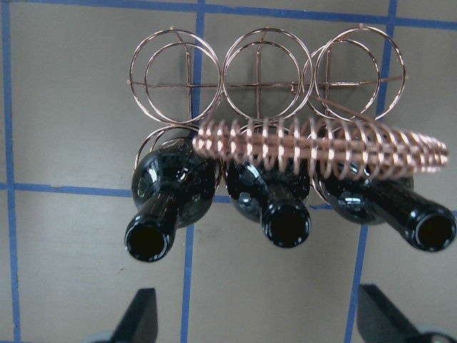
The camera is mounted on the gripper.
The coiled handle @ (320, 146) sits 77 mm from the gripper's fingertips.
